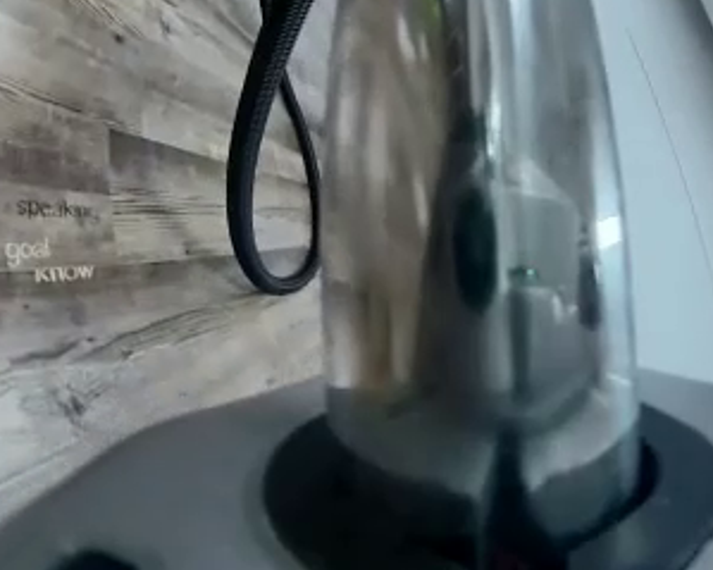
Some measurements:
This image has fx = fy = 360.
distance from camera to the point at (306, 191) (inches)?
46.5 in
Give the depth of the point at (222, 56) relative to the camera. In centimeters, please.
79.4 cm
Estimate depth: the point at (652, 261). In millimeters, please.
2041 mm
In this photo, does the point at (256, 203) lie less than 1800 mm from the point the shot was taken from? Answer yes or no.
yes
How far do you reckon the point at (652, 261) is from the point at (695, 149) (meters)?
0.970 m
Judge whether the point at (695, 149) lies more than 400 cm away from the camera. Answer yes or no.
no
